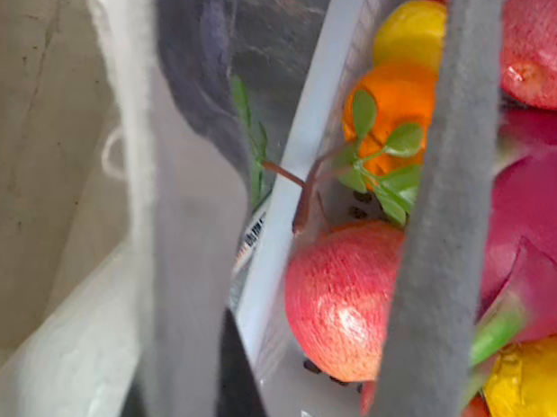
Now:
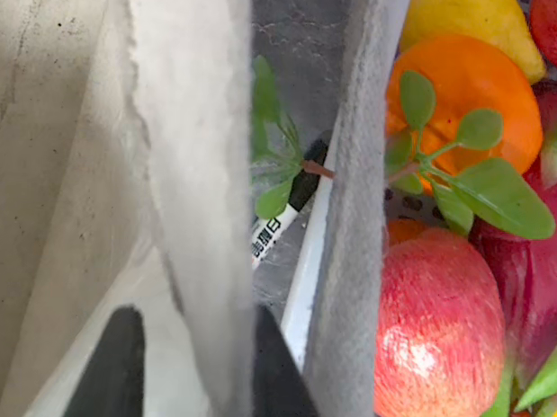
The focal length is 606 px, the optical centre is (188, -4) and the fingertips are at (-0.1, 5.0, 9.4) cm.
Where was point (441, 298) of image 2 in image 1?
[364, 274]
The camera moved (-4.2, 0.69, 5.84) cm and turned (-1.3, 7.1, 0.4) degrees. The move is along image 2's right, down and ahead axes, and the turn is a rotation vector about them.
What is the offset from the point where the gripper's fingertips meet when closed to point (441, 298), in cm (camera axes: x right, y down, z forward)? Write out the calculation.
Match in image 1: (364, 274)
Lens distortion: small
Without the rotation = (364, 274) rotated by (1.3, -7.1, -0.4) degrees = (285, 249)
Parallax in x = 285 − 441 = -156 px
Pixels from centre = 285 − 188 = 97 px
Depth = (focal length × move right − pixels from centre × move ahead) / parallax = (606 × (-4.2) − 97 × 5.84) / (-156) = (-2545.2 − 566.48) / (-156) = -3111.68 / (-156) = 19.9 cm
Right of the camera ≈ 8.3 cm
Down from the camera ≈ 9.4 cm
From the fingertips = (right, down, depth) − fingertips = (8.3, 9.4, 19.9) − (-0.1, 5.0, 9.4) = (8.4, 4.4, 10.5) cm
Would closing now pinch that exact spot? no
